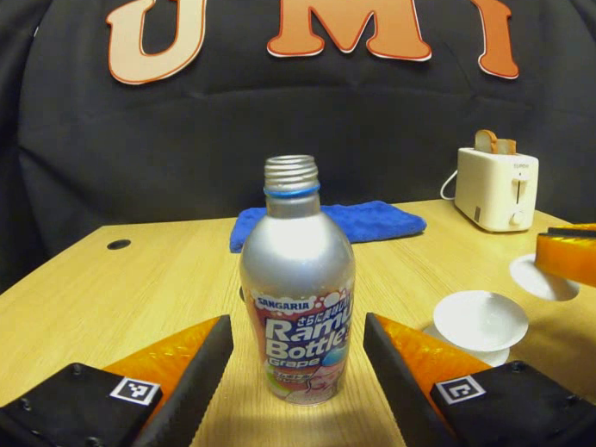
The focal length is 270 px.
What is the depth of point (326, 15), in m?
0.442
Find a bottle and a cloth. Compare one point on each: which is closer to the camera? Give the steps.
Bottle: pixel (296, 251), depth ≈ 11.8 cm
Cloth: pixel (373, 220), depth ≈ 46.6 cm
Compare the depths: 11.8 < 46.6
Closer: bottle
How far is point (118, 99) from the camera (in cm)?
50.2
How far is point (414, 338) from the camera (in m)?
0.108
